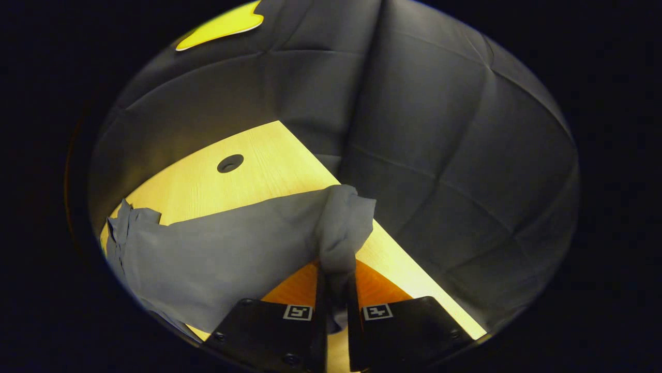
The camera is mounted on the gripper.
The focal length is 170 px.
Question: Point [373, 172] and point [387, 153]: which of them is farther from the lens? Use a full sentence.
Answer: Checking point [373, 172] against point [387, 153], the farther from the camera turns out to be point [373, 172].

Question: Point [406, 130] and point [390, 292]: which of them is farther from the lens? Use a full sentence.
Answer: Checking point [406, 130] against point [390, 292], the farther from the camera turns out to be point [406, 130].

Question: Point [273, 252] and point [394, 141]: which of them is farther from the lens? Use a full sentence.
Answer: Checking point [273, 252] against point [394, 141], the farther from the camera turns out to be point [394, 141].

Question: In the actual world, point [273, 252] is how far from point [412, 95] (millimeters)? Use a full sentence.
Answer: Point [273, 252] and point [412, 95] are 388 mm apart.

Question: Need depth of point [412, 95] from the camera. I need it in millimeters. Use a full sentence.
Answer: The camera is separated from point [412, 95] by 260 mm.

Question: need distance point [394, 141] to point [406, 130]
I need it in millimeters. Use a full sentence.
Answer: A straight line from point [394, 141] to point [406, 130] would be 49 mm long.

